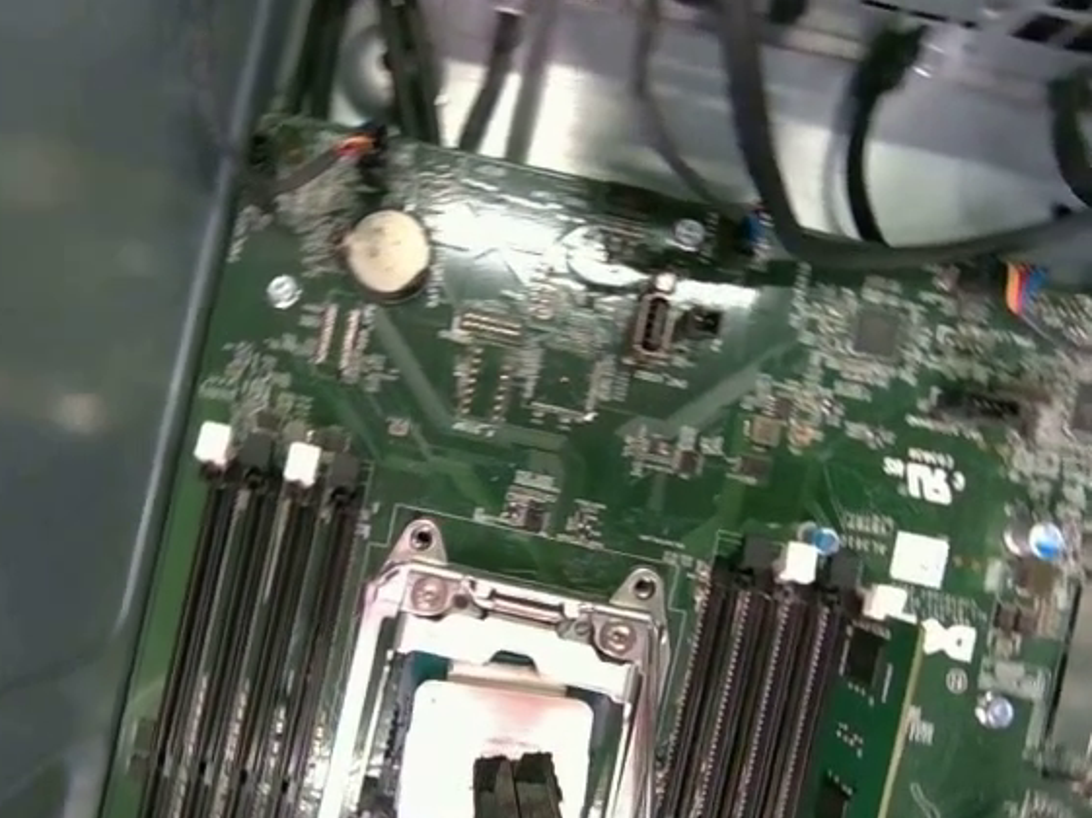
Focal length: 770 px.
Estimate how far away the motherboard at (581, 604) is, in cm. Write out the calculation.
Real size ≈ 23.3 cm
Edge pixels: (166, 518), (1060, 703)
Apparent size = √((1060 − 166)² + (703 − 518)²) = 913 px
Distance from the camera = focal length × real size ÷ apparent size = 770 × 23.3 ÷ 913 = 19.7 cm
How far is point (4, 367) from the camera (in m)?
0.12
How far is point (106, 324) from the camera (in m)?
0.15
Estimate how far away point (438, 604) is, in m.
0.19
